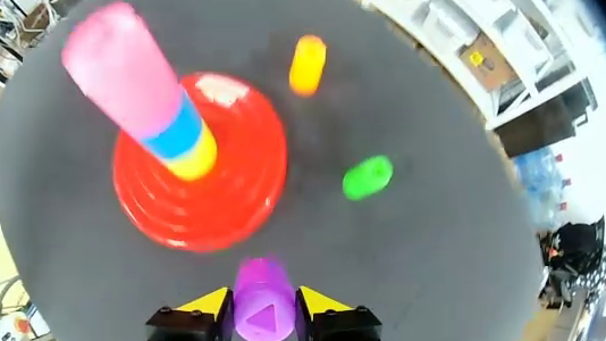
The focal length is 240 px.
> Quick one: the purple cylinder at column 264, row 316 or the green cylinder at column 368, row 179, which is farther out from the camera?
The green cylinder
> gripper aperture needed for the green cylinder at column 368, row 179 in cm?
2.9 centimetres
